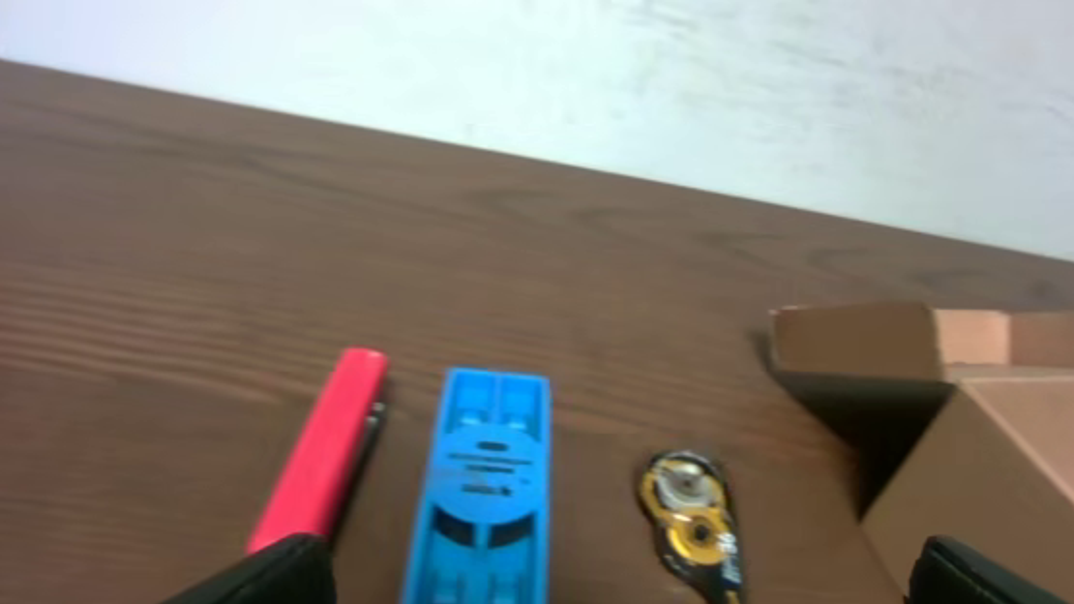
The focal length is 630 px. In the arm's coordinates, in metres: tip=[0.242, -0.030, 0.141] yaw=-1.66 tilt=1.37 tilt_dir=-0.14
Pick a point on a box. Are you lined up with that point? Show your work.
Box: pixel (1065, 496)
Where the gripper would land if lowered vertically: below the image
Error right in the image ≈ 0.167 m
Error up in the image ≈ 0.081 m
Image right, in the arm's axes = (cos(yaw), sin(yaw)) = (cos(-1.66), sin(-1.66)) = (-0.089, -0.996)
Image up, in the arm's axes = (-sin(yaw), cos(yaw)) = (0.996, -0.089)
Move = error right × image right + error up × image up = 0.167 × (-0.089, -0.996) + 0.081 × (0.996, -0.089) = (0.066, -0.174) m
Target = tip + move = (0.242, -0.030) + (0.066, -0.174) = (0.308, -0.204) m
Length of the move = √(0.066² + (-0.174)²) = 0.186 m
Lined up (within 0.02 m)? 0.186 ≥ 0.02, so no
